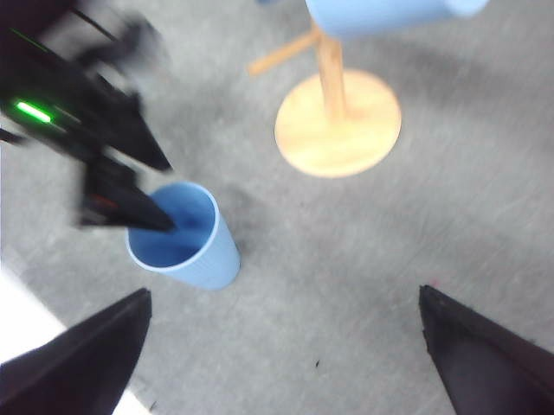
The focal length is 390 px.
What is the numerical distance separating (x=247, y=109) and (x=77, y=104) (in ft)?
0.884

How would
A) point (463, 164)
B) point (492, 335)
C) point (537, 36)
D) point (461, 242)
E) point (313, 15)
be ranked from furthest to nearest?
1. point (537, 36)
2. point (463, 164)
3. point (461, 242)
4. point (313, 15)
5. point (492, 335)

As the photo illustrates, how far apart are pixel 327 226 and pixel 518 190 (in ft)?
0.643

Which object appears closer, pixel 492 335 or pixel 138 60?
pixel 492 335

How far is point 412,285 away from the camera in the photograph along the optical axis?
378mm

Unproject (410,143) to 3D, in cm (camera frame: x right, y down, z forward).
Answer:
(14.5, -7.3, 45.1)

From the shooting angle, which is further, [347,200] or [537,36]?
[537,36]

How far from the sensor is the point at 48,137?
0.271 metres

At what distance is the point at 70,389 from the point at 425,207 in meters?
0.383

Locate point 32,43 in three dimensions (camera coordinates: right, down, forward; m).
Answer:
(-0.160, -0.103, 0.249)

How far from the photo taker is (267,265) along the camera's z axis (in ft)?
1.360

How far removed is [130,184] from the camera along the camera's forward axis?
1.002 feet

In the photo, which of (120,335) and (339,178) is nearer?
(120,335)

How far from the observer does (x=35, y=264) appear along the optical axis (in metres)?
0.471

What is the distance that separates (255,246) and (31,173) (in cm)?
34.9

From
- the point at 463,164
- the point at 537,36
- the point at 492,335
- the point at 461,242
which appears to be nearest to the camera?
the point at 492,335

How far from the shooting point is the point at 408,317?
1.200ft

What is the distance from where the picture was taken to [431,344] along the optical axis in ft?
0.376

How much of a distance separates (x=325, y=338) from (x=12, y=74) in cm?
32.1

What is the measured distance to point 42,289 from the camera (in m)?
0.454

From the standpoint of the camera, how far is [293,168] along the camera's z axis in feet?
1.525

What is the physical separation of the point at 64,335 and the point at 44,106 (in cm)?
22.7

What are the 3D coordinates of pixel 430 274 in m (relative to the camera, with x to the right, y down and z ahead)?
(0.141, 0.066, 0.379)
